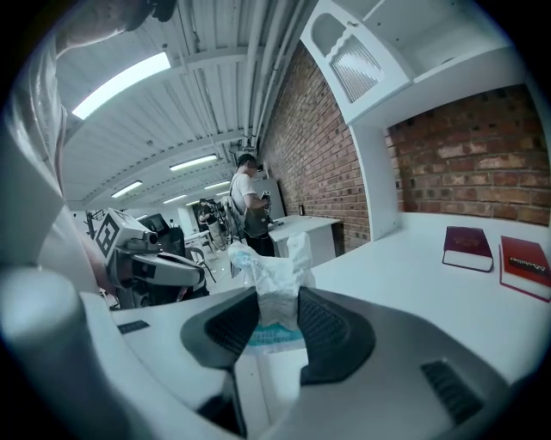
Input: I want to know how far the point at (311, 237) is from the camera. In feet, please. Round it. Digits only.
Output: 3
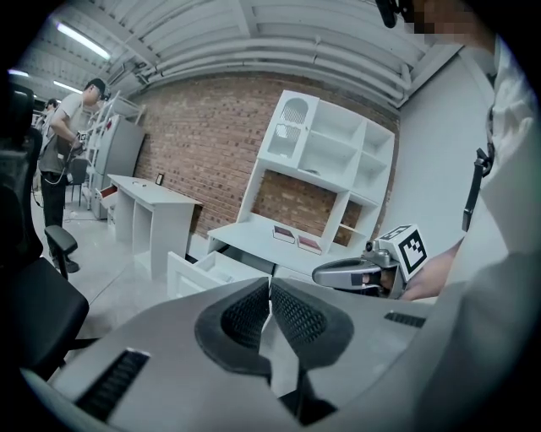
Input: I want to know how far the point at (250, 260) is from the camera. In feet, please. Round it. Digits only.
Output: 4
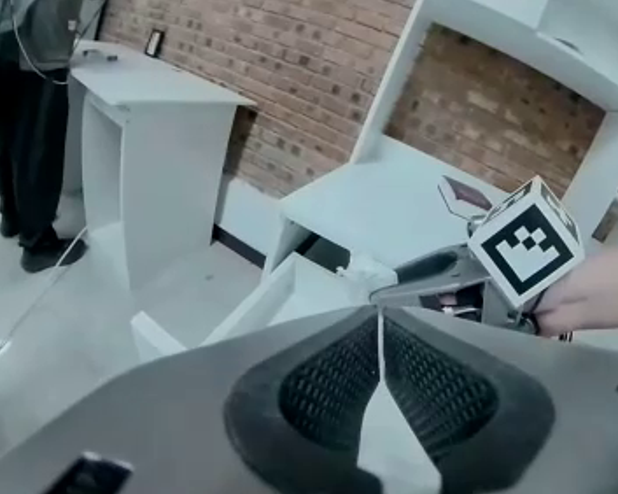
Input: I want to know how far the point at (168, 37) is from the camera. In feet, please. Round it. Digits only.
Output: 4
